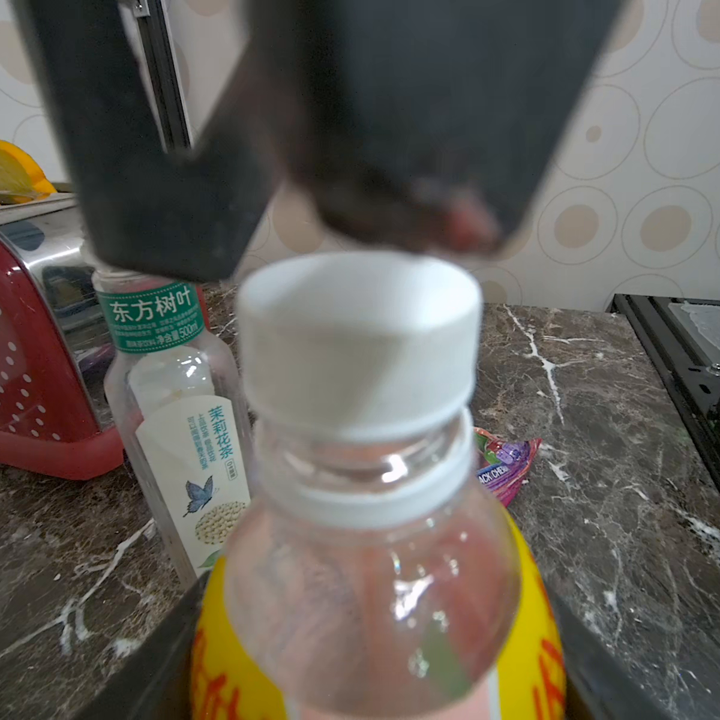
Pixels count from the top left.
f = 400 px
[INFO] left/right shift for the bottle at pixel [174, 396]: 0.090 m to the left
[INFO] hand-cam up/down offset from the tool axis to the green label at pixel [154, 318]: 0.022 m up
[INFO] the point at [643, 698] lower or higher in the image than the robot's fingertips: lower
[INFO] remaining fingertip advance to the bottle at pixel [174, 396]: 0.098 m
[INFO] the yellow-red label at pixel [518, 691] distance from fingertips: 0.039 m
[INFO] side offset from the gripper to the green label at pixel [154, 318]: 0.095 m to the left
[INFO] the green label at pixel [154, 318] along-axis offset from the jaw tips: 0.105 m
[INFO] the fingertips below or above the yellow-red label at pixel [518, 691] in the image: above
